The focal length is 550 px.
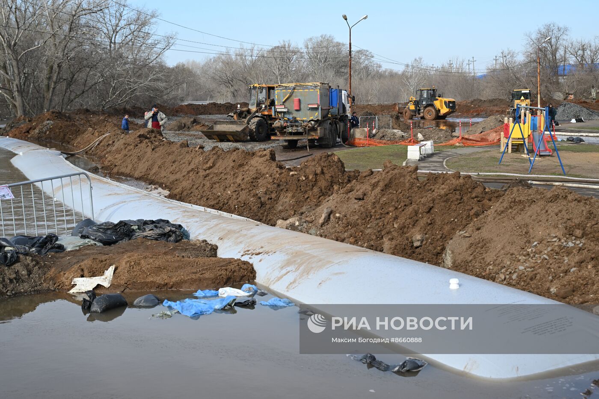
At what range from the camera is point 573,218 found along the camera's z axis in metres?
6.56

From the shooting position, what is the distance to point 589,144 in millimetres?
21594

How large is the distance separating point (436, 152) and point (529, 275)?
13710 mm

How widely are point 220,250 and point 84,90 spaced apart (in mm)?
40502

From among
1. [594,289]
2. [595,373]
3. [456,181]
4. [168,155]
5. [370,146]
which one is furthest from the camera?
[370,146]

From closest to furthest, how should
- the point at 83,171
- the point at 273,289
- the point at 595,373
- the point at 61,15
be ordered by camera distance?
the point at 595,373 < the point at 273,289 < the point at 83,171 < the point at 61,15

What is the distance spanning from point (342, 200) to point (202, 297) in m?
3.38

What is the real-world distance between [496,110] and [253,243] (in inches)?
1963

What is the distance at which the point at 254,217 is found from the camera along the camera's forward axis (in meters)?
10.6

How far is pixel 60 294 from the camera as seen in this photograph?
23.5 ft

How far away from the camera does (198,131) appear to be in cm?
3425

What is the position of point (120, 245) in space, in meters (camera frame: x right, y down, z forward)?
(-2.70, 0.70, 8.30)

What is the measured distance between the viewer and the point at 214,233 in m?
8.63

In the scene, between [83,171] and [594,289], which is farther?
[83,171]

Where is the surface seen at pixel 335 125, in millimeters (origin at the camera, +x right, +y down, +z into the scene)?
(1560, -3214, 23984)

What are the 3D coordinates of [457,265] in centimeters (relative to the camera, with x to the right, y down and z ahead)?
(204, 86, 712)

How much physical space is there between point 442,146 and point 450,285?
1741 centimetres

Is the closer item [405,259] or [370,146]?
[405,259]

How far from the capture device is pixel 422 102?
42.2m

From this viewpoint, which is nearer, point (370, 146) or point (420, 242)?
point (420, 242)

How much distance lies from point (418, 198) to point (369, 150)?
12.5 m

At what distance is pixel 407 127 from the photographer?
111 feet

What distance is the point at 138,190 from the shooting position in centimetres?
1227
